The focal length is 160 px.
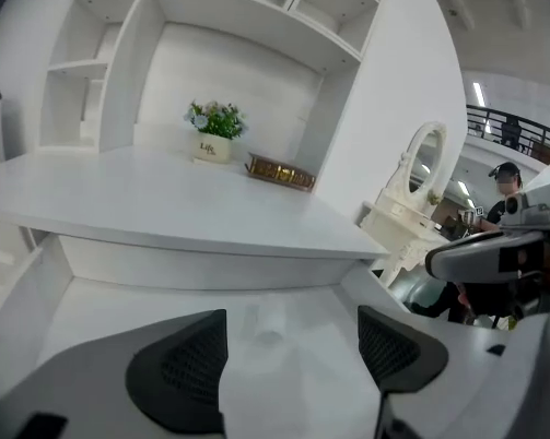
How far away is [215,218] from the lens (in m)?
0.222

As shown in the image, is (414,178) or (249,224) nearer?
(249,224)

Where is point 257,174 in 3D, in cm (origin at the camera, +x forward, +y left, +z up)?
(48.9, 5.3, 13.6)

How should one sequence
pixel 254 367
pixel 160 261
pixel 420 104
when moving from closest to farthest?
pixel 254 367 < pixel 160 261 < pixel 420 104

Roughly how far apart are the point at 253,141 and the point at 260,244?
1.960 ft

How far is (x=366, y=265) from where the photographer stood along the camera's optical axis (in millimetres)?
309

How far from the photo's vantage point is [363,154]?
2.785 feet

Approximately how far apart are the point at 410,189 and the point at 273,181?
4.331 ft

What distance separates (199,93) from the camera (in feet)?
1.731

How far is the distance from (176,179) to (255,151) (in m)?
0.447

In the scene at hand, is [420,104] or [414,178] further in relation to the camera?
[414,178]

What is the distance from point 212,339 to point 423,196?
177.5 cm

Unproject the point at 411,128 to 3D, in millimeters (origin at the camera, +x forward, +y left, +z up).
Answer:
(848, -931, 665)

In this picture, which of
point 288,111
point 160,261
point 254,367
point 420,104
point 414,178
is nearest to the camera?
point 254,367

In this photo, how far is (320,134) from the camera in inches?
22.73

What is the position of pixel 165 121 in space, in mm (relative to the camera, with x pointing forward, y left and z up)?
(538, 426, 376)

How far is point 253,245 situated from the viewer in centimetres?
19.5

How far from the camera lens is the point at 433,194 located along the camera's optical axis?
1.211 metres

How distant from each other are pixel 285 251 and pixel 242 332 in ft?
0.444

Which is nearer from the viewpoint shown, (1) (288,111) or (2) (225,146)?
(2) (225,146)

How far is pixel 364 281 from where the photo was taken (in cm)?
30.2

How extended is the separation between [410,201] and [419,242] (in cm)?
60.2

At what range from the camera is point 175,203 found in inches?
8.93
